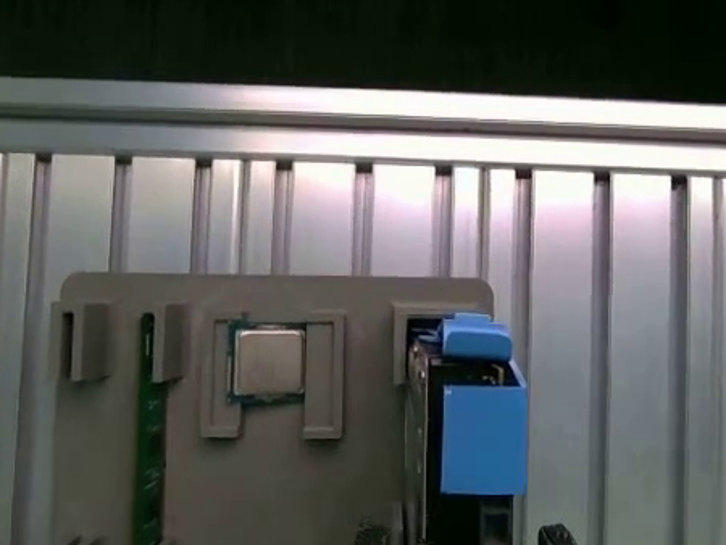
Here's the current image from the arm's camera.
**Measure the point at (368, 192) to the processor chip located at (268, 361), straight line. Tell me briefly.**
The distance is about 95 millimetres.

**From this vantage point, how far off is the point at (13, 57)? Tell me briefly.**
1176 millimetres or so.

**From the camera, how far is the processor chip located at (268, 361)? Tell me briefly.**
Its depth is about 296 millimetres.

**From where the camera sits, does the disk located at (457, 520) lie nearer than the memory stick located at (152, 424)? (yes/no)**
yes

**The memory stick located at (152, 424) to the point at (2, 357), how far? Tell me briefly.**
They're about 88 millimetres apart.

**Tell me: the point at (446, 0) or the point at (588, 361), which is nearer the camera? Tell me briefly.**
The point at (588, 361) is nearer.

